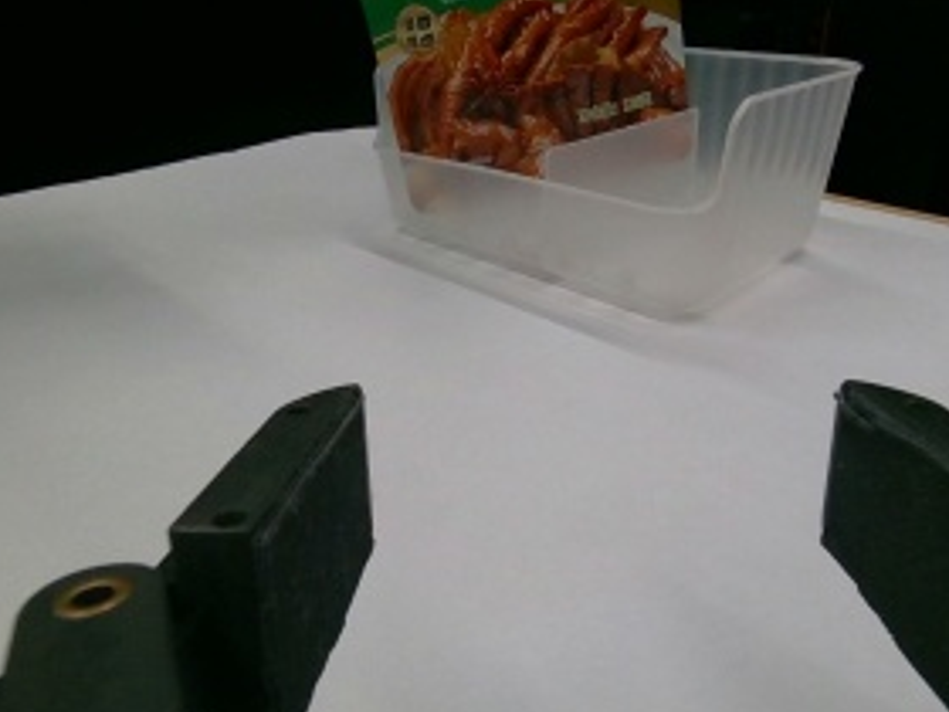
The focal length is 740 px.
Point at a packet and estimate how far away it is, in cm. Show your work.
Location: (537, 59)
Opposite edges: (394, 74), (682, 74)
Size in pixels = 682 − 394 = 288 px
True size ≈ 15.2 cm
Distance = focal length × true size ÷ size in pixels = 740 × 15.2 ÷ 288 = 39.1 cm
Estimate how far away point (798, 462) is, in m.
0.239
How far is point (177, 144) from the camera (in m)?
0.778
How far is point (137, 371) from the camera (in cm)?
30.6
